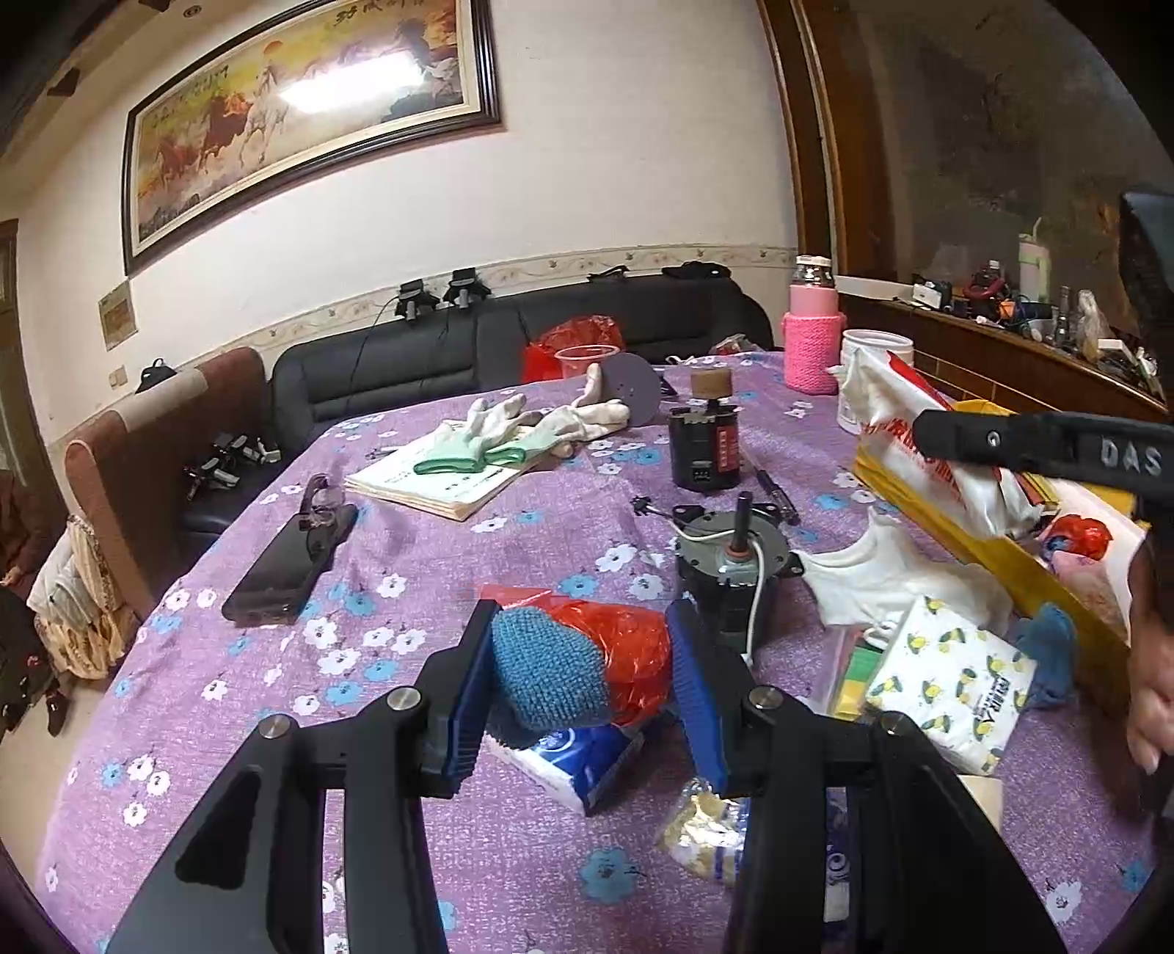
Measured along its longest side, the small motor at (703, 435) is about 95 mm.
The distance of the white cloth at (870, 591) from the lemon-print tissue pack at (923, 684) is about 69 mm.
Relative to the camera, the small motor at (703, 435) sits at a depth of 331 mm.
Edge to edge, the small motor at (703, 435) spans 54 mm.
